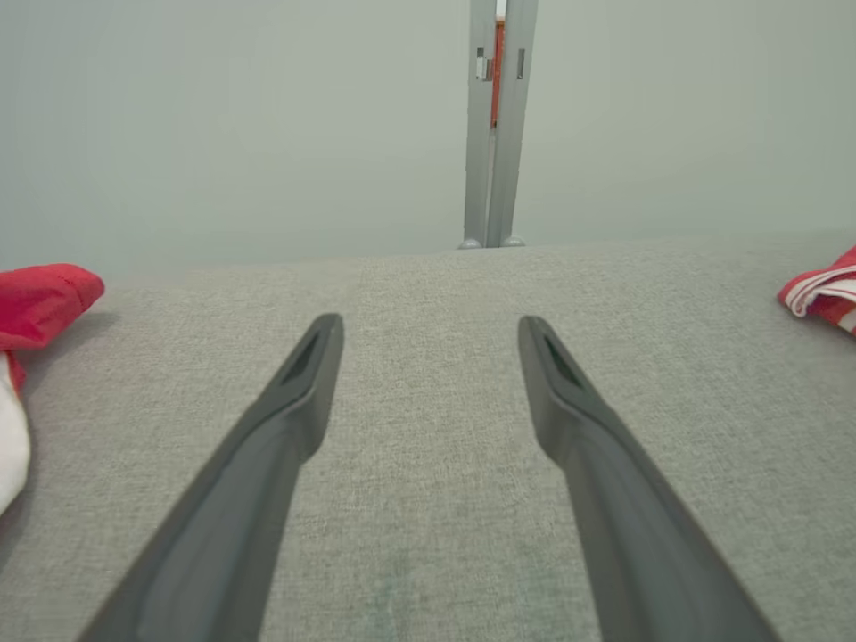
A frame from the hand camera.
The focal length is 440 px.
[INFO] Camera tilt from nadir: 54°
